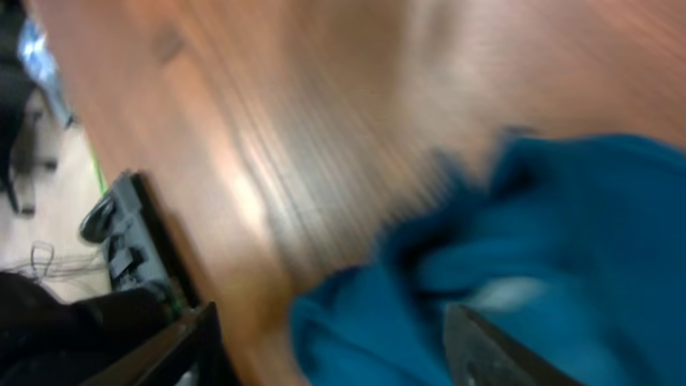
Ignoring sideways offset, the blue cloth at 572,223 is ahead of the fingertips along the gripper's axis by 91mm.
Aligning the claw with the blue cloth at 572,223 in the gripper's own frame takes 125mm to the right and 21mm down.
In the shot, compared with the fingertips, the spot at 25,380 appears lower.
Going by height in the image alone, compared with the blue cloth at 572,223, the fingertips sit lower.
